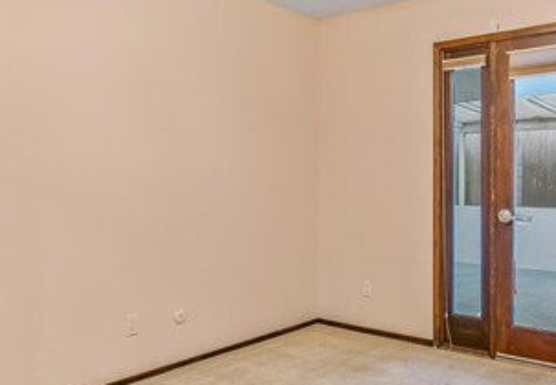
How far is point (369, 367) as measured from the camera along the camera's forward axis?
11.5ft

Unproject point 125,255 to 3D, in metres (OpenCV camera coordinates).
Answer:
(-0.85, 0.36, 3.47)

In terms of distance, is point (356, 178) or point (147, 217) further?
point (356, 178)

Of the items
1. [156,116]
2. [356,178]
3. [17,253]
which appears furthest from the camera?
[356,178]

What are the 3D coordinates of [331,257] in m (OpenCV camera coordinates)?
(0.45, 0.52, 4.58)

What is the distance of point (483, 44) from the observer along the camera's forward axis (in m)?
3.59

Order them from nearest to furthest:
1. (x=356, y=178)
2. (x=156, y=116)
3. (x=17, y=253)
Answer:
(x=17, y=253) → (x=156, y=116) → (x=356, y=178)

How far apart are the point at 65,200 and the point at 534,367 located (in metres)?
2.88

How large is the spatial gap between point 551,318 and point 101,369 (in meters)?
2.65

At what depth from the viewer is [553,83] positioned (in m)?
3.27

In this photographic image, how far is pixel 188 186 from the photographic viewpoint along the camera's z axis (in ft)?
12.4

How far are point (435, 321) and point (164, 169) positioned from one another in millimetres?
2072

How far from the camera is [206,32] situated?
385cm

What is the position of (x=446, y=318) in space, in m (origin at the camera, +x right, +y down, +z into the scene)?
(1.19, 0.88, 3.84)

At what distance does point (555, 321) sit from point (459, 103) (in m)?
1.57

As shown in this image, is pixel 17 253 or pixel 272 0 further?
pixel 272 0

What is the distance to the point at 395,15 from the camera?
13.5ft

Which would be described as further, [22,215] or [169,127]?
[169,127]

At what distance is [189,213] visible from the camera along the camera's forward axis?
12.4 feet

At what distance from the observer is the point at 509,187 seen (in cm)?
346

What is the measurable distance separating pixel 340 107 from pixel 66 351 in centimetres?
253

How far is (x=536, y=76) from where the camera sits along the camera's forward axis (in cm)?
333

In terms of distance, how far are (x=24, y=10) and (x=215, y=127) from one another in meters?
1.28
